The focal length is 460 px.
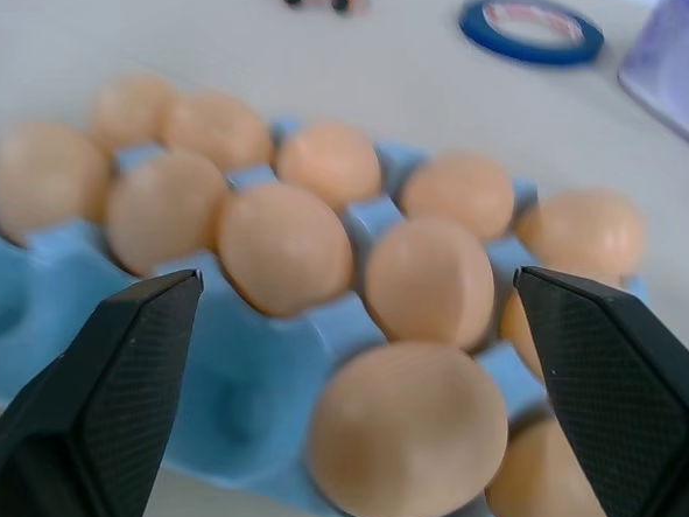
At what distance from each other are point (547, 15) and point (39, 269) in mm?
483

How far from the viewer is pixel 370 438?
0.358 ft

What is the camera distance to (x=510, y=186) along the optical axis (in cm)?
19.8

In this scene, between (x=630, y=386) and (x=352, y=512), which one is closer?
(x=630, y=386)

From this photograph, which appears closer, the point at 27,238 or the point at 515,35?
the point at 27,238

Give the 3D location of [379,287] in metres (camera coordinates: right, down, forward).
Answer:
(0.012, 0.010, 0.155)

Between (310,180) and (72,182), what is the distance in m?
0.091

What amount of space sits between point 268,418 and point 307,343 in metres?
0.024

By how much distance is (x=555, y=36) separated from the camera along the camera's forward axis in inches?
16.27

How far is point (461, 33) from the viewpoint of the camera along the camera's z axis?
0.409 m

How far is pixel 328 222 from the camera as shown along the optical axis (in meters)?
0.168

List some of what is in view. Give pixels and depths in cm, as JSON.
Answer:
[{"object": "egg", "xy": [408, 445], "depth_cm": 10.6}]

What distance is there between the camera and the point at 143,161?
0.183m

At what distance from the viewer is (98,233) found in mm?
169

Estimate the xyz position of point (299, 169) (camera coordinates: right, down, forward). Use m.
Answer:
(-0.019, -0.036, 0.187)

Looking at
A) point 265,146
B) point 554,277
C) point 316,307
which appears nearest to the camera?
point 554,277

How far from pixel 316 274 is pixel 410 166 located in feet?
0.267

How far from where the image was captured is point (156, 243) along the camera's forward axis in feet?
0.544
